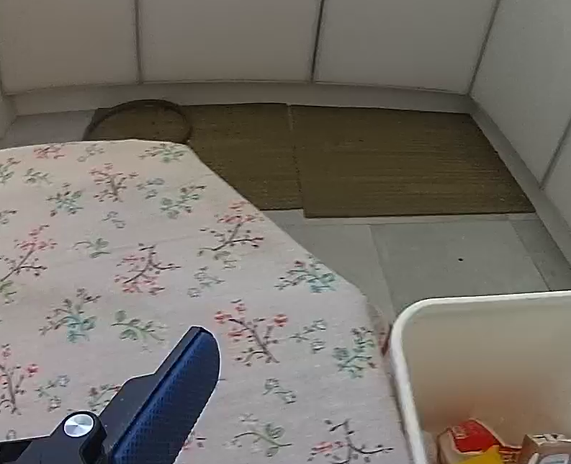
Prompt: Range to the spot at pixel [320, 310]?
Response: 33.8cm.

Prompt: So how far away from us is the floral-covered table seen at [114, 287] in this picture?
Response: 34.0cm.

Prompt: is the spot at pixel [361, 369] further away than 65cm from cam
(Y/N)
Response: N.

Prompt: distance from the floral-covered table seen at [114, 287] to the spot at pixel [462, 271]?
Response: 57.4cm.

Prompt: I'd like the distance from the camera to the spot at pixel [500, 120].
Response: 87.9cm.

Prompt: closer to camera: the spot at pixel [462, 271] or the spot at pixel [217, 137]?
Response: The spot at pixel [462, 271].

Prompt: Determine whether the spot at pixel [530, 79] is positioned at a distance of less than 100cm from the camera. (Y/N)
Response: Y.

